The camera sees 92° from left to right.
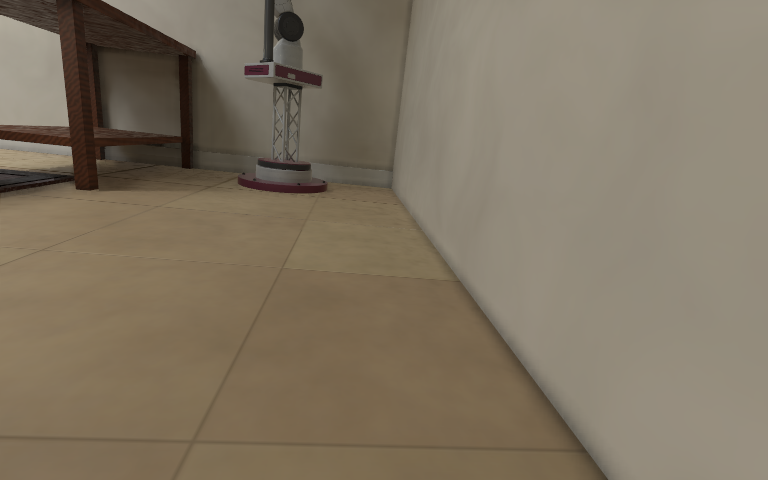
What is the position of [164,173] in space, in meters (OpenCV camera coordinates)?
(-1.388, -0.421, 2.364)

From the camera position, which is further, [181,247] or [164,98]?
[164,98]

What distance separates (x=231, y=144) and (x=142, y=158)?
63.0 centimetres

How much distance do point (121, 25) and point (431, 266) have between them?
1.915m

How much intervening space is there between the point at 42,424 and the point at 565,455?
646 millimetres

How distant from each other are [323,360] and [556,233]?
0.440 meters

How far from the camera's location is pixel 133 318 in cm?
68.9

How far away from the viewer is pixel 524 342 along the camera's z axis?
2.244 ft

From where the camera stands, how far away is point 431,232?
147.1 centimetres

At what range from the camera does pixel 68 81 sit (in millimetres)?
1534

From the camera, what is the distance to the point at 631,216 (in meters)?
0.455

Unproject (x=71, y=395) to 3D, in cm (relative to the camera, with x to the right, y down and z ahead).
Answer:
(-41.1, 20.5, 49.1)

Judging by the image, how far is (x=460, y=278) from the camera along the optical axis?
3.523 ft

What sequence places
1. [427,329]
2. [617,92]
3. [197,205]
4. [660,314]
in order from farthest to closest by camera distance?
1. [197,205]
2. [427,329]
3. [617,92]
4. [660,314]

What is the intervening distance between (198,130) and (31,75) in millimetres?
1102

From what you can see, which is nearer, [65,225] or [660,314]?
[660,314]

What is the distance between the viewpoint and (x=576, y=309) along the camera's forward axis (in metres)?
0.544

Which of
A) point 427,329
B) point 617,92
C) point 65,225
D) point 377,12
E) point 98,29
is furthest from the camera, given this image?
point 377,12

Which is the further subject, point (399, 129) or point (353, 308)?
point (399, 129)

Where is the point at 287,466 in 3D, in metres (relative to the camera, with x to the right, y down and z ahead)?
(-0.110, 0.258, 0.425)

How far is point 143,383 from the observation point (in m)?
0.528

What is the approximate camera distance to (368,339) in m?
0.711

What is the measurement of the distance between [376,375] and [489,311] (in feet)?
1.170
